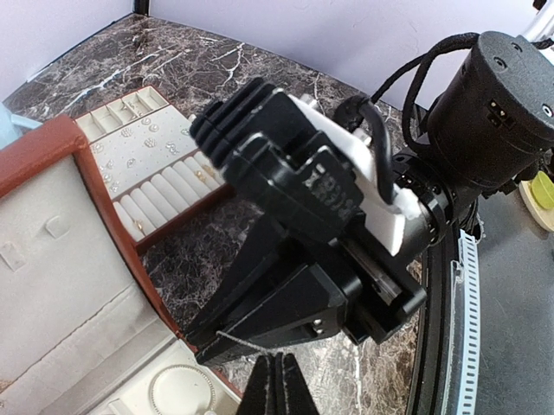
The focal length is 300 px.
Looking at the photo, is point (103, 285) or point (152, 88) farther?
point (152, 88)

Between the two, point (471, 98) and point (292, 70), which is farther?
point (292, 70)

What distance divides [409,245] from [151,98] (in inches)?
15.06

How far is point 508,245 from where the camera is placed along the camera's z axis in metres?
0.455

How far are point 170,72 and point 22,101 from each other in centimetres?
26.3

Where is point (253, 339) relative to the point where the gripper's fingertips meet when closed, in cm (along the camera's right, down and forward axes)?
(-1.0, 0.6, 3.7)

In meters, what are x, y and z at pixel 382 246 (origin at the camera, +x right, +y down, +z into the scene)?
(0.048, 0.016, 0.121)

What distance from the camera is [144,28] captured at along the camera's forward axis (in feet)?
1.704

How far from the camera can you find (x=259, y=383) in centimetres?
7.1

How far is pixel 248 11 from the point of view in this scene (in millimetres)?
568

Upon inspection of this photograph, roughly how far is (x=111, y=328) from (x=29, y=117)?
37.6 cm

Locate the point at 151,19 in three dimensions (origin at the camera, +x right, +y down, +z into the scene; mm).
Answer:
(-272, -437, 552)

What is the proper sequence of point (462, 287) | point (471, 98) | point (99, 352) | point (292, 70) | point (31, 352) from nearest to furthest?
point (471, 98)
point (31, 352)
point (99, 352)
point (462, 287)
point (292, 70)

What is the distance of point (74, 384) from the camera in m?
0.155

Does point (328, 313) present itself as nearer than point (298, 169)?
No

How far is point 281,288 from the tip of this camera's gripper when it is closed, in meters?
0.037

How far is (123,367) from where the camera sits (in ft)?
0.579

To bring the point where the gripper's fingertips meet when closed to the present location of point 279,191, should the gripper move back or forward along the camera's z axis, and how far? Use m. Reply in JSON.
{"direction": "back", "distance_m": 0.028}

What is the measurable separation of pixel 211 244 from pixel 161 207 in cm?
6.6

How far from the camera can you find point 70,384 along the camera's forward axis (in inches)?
5.99

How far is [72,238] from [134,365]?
0.393 feet

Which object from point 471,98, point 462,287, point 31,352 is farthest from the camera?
point 462,287

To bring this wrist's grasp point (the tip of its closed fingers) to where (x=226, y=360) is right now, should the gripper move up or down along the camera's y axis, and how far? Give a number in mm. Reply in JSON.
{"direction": "down", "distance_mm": 24}

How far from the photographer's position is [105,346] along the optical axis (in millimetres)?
169

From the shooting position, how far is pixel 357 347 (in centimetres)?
29.0

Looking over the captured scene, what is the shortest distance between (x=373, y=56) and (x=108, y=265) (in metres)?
0.642

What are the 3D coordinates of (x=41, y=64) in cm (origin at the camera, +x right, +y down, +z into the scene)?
(-43.8, -27.7, 40.4)
